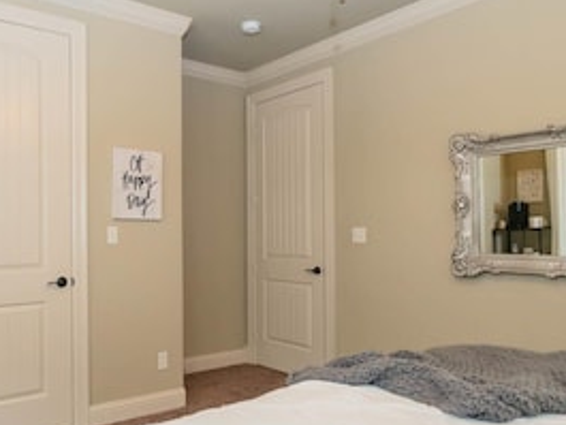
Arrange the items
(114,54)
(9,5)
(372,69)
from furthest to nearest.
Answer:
(372,69) → (114,54) → (9,5)

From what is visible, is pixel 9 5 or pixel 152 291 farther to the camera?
pixel 152 291

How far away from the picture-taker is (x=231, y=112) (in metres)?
4.46

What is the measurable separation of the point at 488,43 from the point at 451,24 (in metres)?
0.27

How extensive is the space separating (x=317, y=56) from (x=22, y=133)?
2299 mm

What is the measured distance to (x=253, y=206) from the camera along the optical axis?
4.47 m

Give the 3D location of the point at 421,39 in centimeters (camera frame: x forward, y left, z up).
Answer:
(343, -82, 109)

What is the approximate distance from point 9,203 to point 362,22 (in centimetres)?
260

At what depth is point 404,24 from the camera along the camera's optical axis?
350 centimetres

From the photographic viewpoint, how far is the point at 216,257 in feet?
14.1

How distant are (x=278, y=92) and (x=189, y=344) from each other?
2228 millimetres

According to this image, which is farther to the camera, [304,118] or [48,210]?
[304,118]

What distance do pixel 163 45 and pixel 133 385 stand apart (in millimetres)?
2216

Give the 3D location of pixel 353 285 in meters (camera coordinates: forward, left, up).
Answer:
(3.73, -0.44, -0.53)

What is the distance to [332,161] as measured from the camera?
390 cm

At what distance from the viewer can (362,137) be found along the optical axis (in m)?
3.74

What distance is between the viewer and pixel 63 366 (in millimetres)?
2692

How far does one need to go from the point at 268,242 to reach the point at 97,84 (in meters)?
2.02

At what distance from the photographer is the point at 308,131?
13.3ft

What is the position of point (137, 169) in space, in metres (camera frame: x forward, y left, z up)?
(3.08, 0.96, 0.27)

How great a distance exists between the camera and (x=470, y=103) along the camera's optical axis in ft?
10.5

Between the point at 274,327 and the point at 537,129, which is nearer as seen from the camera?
the point at 537,129

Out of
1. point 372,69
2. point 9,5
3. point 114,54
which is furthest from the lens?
point 372,69
